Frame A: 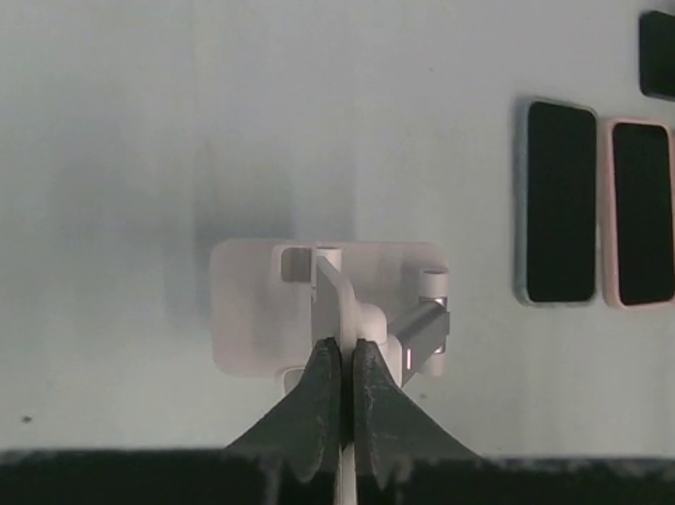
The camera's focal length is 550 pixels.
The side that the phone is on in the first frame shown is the right.
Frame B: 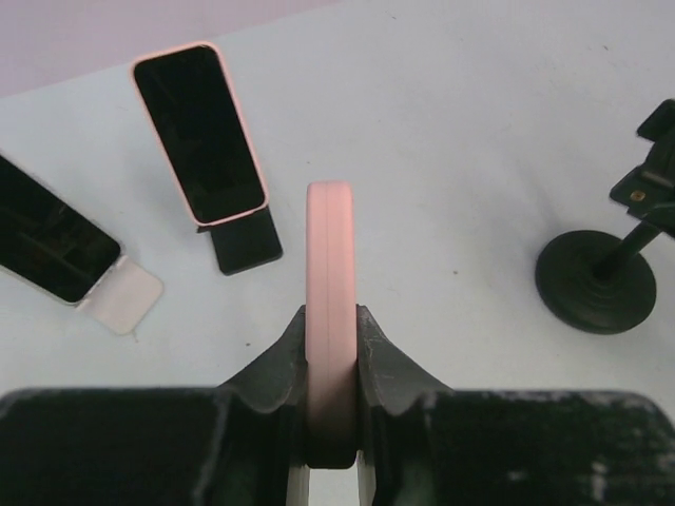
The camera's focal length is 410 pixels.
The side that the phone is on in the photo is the left.
